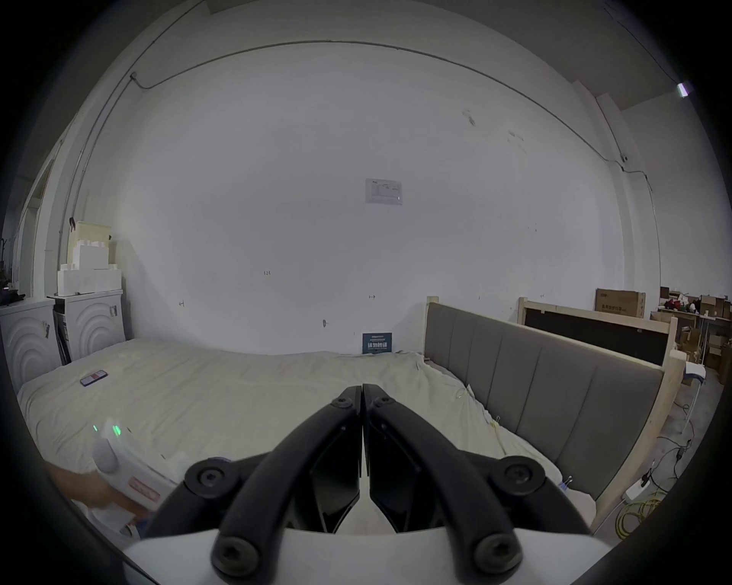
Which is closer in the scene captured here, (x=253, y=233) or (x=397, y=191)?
(x=253, y=233)

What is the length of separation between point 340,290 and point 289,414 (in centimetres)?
76.2

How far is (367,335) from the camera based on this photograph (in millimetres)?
1267

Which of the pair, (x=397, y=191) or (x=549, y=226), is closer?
(x=397, y=191)

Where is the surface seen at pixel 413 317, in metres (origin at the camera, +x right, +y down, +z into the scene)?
(0.286, 0.151, 1.301)

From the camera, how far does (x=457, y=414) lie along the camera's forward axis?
0.566 m

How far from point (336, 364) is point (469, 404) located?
65.4 cm

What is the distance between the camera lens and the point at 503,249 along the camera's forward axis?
136.8cm

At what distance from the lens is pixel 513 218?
4.488ft

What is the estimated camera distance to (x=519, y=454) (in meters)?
0.339

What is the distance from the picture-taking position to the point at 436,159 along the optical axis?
4.106 feet

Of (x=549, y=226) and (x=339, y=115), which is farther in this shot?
(x=549, y=226)

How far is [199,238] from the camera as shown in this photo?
3.525 feet

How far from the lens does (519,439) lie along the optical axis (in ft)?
1.239

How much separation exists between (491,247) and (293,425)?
60.68 inches

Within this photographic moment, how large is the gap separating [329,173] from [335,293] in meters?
0.729

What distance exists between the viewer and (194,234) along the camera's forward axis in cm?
106.6

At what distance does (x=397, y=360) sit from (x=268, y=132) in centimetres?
162.1

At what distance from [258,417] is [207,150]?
164.7cm

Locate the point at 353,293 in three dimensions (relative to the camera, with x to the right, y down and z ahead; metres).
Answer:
(-0.075, 0.004, 1.241)

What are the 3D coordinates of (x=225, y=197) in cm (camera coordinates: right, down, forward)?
(-88.0, -59.7, 108.0)
